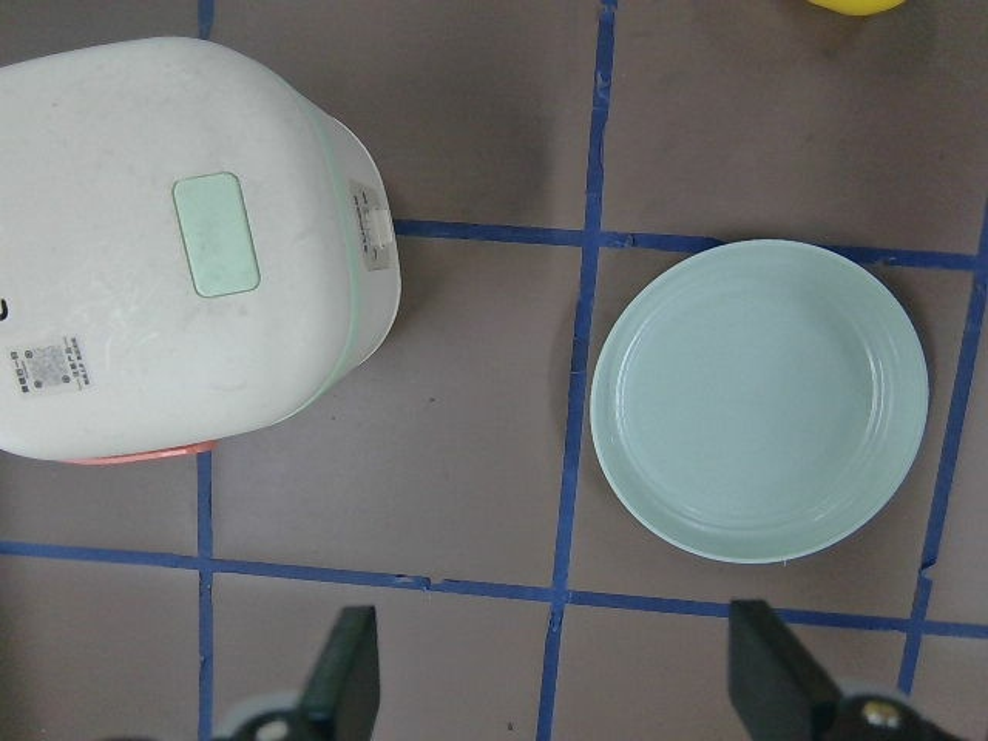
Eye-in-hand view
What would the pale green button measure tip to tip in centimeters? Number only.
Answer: 5
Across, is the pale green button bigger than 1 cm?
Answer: Yes
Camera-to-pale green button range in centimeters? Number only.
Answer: 27
